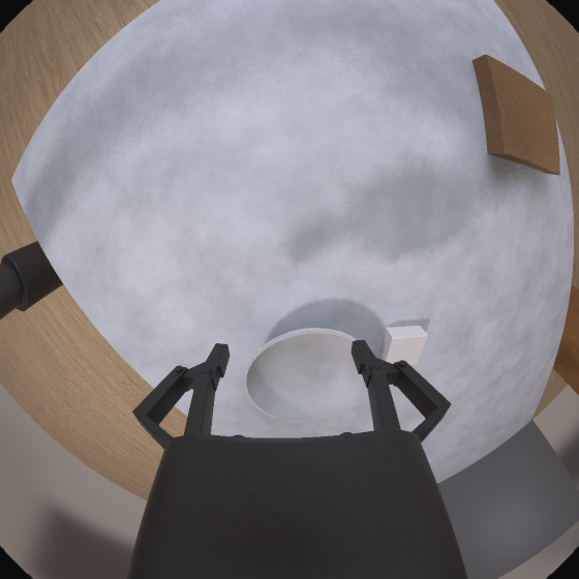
Prompt: How does the arm need to move the fingertips, in the gripper frame, to reach the bowl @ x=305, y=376, in metres?
Response: 0.018 right / 0.103 down / 0.079 forward

Prompt: how far sideways is the block @ x=402, y=344 from the tool tip
In metres, please.
Response: 0.117 right

Prompt: Compute the distance along the gripper's forward axis from the finger tips to the block @ x=402, y=344. In metres, please.
Response: 0.064

Prompt: What vertical offset, in the gripper frame, lies between the point at x=461, y=119 and the gripper's approach axis, in metres?
Response: 0.183 up

